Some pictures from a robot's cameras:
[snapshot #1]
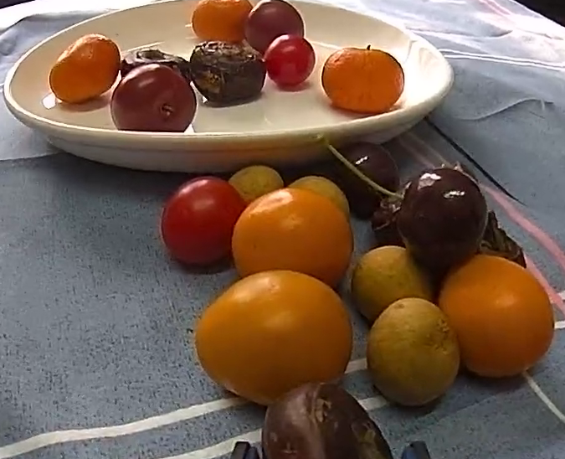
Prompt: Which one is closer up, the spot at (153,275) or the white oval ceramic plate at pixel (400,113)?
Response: the spot at (153,275)

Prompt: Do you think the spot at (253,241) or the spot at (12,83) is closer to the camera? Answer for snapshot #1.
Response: the spot at (253,241)

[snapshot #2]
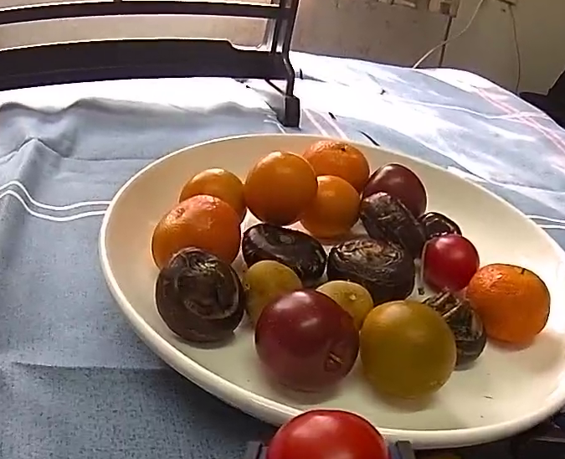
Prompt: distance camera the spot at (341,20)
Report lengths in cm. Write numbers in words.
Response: one hundred twenty-two centimetres

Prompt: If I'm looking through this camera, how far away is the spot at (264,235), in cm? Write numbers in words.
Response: twenty-five centimetres

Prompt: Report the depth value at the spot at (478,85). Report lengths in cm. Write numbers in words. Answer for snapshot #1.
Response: thirty-two centimetres

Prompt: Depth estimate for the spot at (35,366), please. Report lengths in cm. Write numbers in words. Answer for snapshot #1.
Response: fourteen centimetres

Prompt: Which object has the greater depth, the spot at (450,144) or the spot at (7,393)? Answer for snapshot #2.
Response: the spot at (450,144)

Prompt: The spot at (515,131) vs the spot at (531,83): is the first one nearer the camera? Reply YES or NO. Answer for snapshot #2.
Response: YES

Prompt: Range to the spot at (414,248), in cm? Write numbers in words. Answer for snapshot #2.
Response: twenty-seven centimetres

